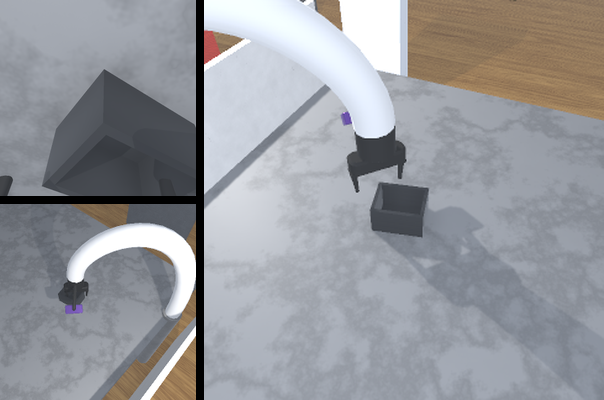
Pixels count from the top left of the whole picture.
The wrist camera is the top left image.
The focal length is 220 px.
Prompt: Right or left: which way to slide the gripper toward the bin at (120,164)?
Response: The bin at (120,164)? right.

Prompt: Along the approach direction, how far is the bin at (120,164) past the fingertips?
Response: 62 mm forward.

